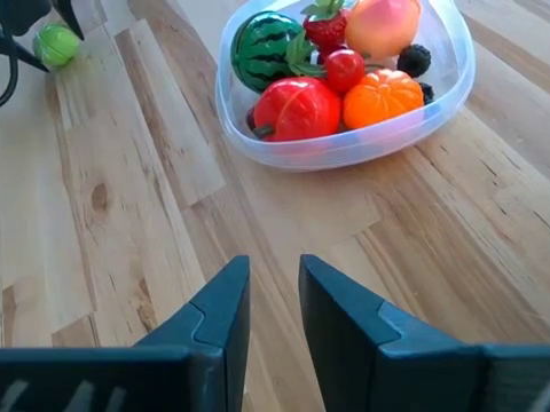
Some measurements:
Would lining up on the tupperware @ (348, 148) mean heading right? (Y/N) Y
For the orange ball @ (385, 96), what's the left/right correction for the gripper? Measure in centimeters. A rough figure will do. Roughly 9 centimeters to the right.
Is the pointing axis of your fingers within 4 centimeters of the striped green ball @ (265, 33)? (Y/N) N
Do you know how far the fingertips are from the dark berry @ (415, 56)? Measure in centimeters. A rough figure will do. That's about 24 centimeters.
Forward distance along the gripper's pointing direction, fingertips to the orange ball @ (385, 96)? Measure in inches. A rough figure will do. Looks like 7 inches.
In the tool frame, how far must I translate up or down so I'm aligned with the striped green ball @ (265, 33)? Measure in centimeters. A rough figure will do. You'd move 8 centimeters up.
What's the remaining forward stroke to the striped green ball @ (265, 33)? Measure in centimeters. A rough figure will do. 22 centimeters forward.
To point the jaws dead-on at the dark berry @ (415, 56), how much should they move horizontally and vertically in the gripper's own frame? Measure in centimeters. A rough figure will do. It's 12 centimeters to the right and 7 centimeters up in the gripper's frame.
